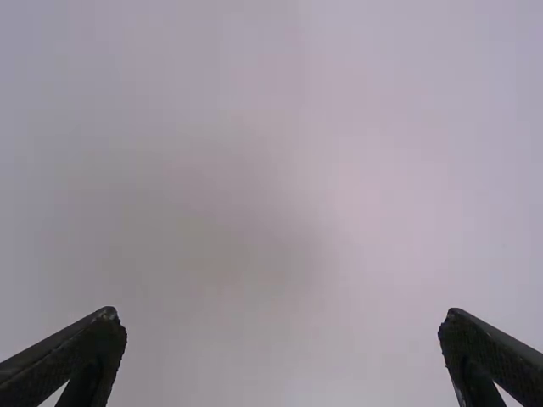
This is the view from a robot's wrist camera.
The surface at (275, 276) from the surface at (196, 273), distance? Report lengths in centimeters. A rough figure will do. They're about 5 cm apart.
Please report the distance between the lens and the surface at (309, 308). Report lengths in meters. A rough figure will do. Estimated at 0.20 m.
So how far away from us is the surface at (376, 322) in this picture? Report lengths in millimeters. The depth is 201 mm.
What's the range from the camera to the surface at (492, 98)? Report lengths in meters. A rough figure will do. 0.20 m.
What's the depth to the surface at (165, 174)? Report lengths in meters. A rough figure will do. 0.19 m or so.
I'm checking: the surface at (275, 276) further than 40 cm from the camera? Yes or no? No
